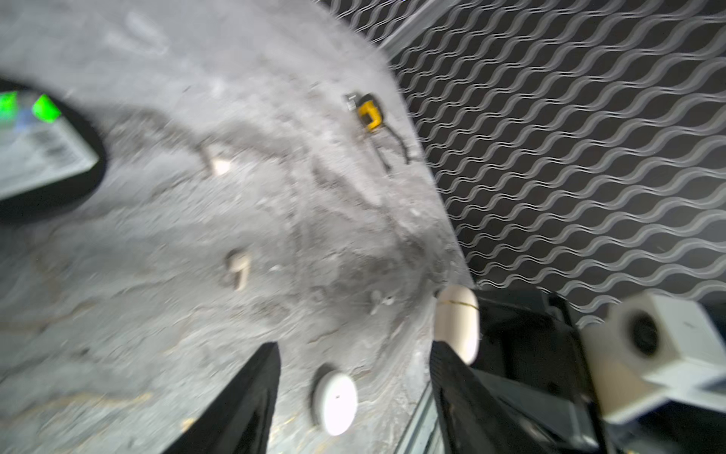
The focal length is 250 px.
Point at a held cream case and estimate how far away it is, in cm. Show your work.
Pixel: (458, 326)
Edge pixels: (434, 324), (479, 324)
Span in the image = 479 − 434 = 45 px
Actual span ≈ 2.5 cm
Depth = focal length × actual span ÷ span in the image = 250 × 2.5 ÷ 45 = 13.9 cm
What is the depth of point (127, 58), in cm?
22.1
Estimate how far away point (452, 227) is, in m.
0.79
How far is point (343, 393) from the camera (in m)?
0.25
